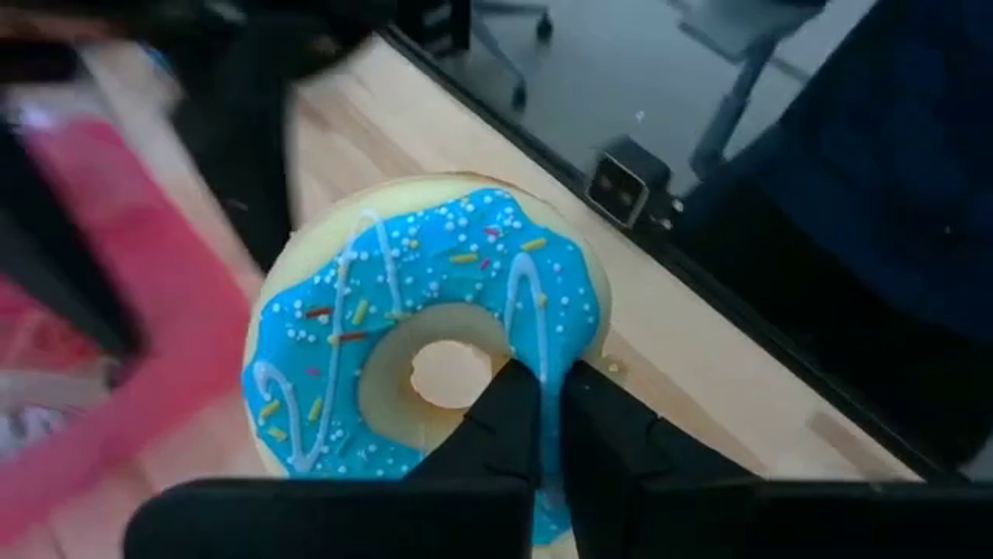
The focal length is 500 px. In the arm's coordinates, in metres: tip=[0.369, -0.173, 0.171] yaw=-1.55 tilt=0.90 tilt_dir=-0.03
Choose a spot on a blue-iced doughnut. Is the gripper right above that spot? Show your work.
Blue-iced doughnut: pixel (418, 340)
Where the gripper would land: (547, 372)
Gap right in the image ~ -0.027 m
Gap up in the image ~ 0.003 m
Image right, in the arm's axes = (cos(yaw), sin(yaw)) = (cos(-1.55), sin(-1.55)) = (0.021, -1.000)
Image up, in the arm's axes = (-sin(yaw), cos(yaw)) = (1.000, 0.021)
Move = gap right * image right + gap up * image up = -0.027 * (0.021, -1.000) + 0.003 * (1.000, 0.021) = (0.002, 0.027) m
Target = tip + move = (0.369, -0.173) + (0.002, 0.027) = (0.371, -0.146) m
Length of the move = sqrt(0.002**2 + 0.027**2) = 0.027 m
Lined up (within 0.02 m)? 0.027 >= 0.02, so no
